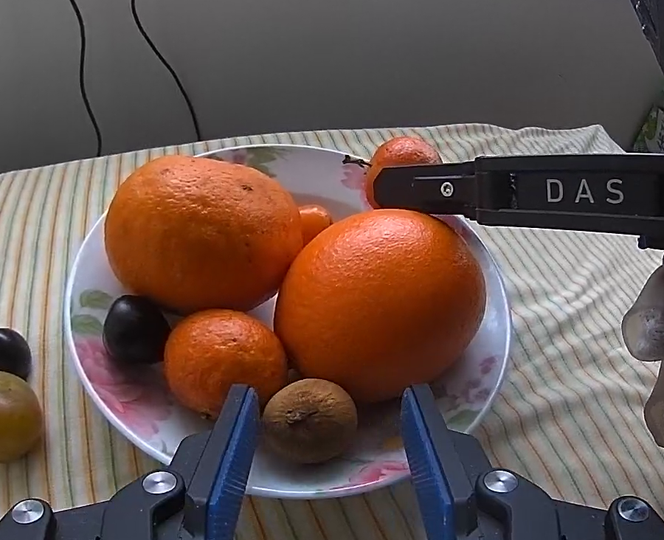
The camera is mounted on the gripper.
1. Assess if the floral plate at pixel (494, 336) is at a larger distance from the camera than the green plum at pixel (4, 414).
Yes.
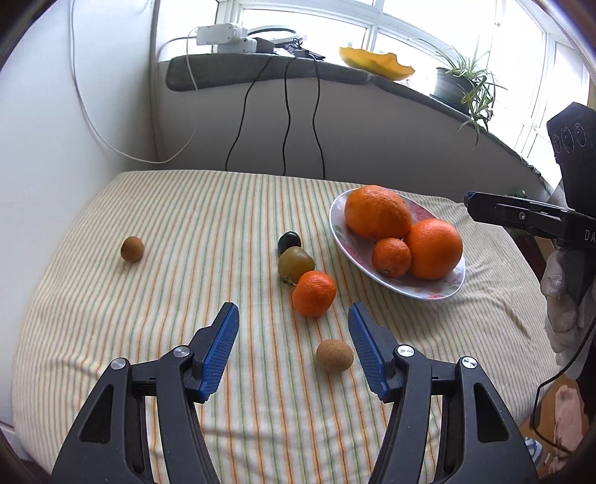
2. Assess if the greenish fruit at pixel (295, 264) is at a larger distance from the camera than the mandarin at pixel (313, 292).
Yes.
